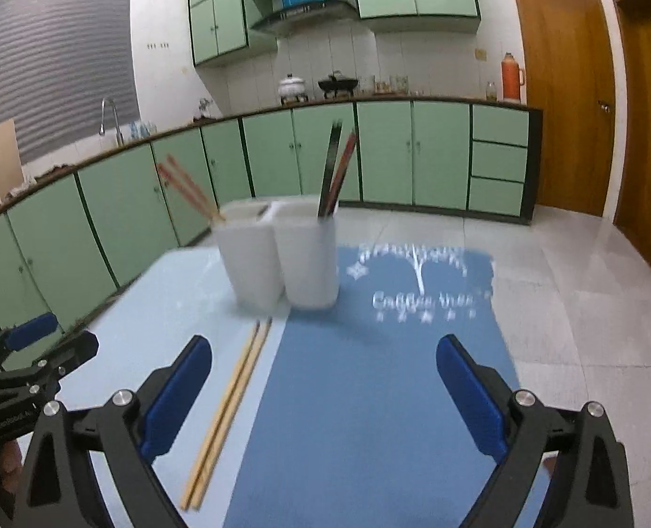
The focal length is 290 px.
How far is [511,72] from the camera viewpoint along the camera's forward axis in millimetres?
1226

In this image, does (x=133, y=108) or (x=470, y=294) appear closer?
(x=470, y=294)

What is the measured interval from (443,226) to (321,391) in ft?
5.399

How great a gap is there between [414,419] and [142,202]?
1.683 m

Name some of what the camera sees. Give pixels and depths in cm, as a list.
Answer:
- bench stand green cabinets (145, 206): 140.0 cm
- orange flask (511, 75): 123.9 cm
- darker blue mat (370, 399): 24.4 cm

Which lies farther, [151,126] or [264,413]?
[151,126]

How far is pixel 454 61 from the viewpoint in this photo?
5.368ft

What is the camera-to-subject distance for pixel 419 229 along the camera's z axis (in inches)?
66.24

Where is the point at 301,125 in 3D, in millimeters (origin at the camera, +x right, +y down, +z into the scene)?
(-170, -982, 1881)

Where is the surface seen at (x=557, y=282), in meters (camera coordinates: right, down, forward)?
(1.141, 0.095, 1.082)

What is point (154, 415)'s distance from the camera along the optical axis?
0.062 meters

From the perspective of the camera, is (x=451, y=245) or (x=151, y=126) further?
(x=151, y=126)

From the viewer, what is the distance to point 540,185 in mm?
1841

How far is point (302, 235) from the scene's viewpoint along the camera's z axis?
12.17 inches

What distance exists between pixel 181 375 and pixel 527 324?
1204 millimetres

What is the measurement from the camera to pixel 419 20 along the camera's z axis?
1.342 m

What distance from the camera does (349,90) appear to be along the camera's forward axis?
1.869 m

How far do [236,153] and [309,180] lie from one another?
0.636m
